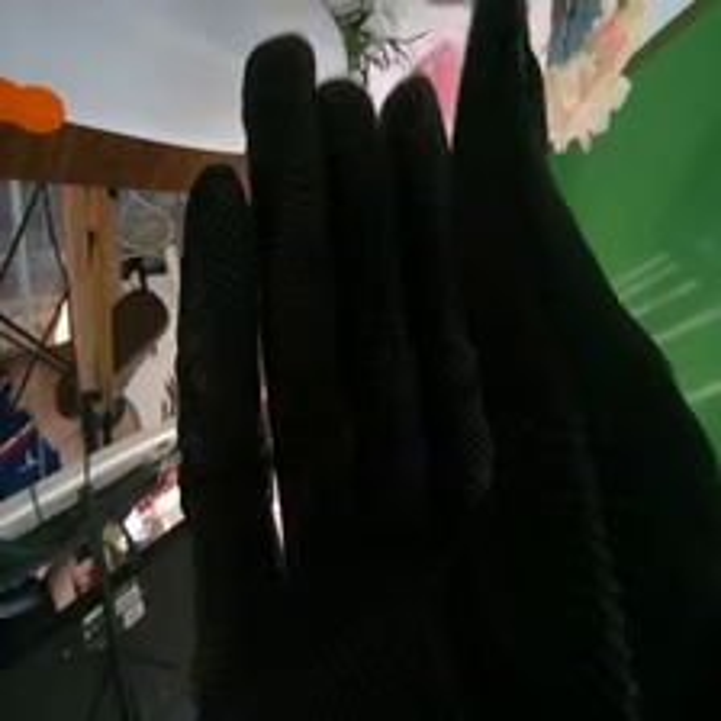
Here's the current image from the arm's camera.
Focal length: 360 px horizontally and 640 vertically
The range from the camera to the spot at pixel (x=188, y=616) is 23.7 in.
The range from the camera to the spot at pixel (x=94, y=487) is 20.2 in.
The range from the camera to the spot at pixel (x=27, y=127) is 4.4 in.
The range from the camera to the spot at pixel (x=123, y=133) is 5.1 in.
